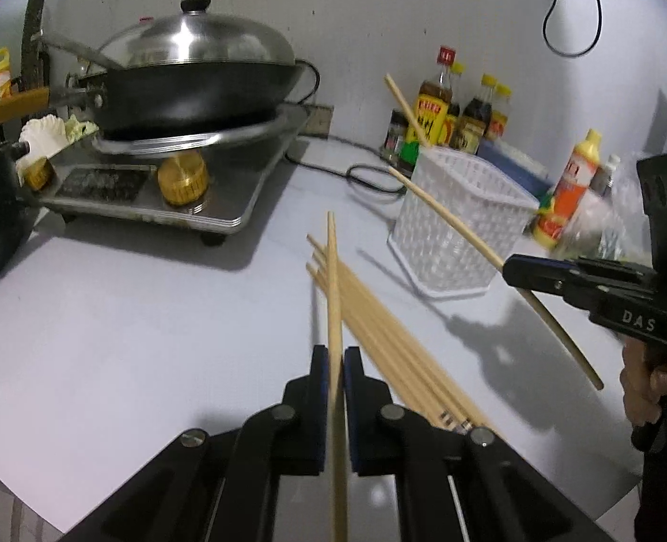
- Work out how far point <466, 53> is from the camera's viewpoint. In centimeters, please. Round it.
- Close to 45 cm.
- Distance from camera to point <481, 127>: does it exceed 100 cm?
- No.
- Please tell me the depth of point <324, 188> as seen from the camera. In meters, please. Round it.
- Close to 0.40 m.
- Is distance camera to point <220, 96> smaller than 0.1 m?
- No.
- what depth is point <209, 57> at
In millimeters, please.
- Roughly 208 mm.
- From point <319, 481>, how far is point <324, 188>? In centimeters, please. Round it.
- ~36 cm
